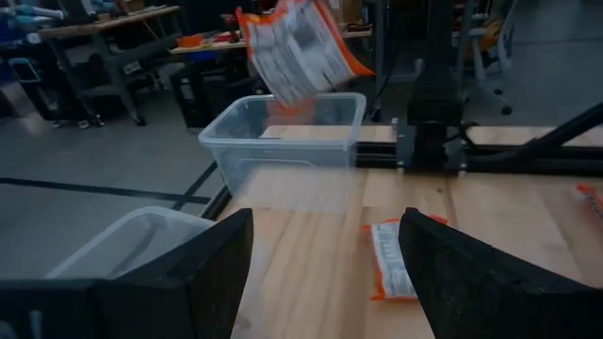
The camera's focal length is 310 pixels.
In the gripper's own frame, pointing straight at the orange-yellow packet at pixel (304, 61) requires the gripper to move up.
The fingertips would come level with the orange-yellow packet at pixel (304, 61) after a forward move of 246 mm.
